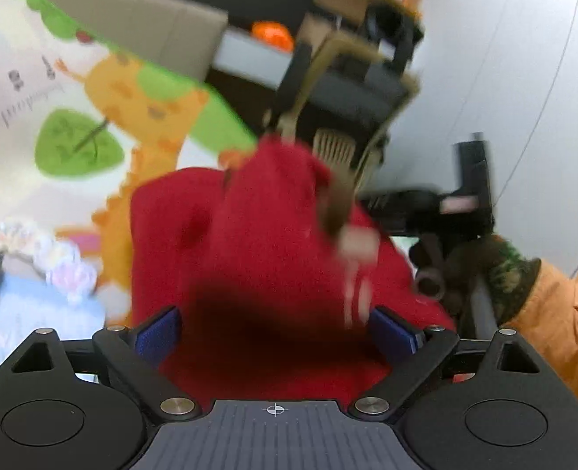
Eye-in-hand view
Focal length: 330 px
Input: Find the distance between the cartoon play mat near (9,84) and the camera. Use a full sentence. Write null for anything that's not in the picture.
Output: Measured from the camera, the cartoon play mat near (9,84) is 263 mm away.
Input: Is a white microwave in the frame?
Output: No
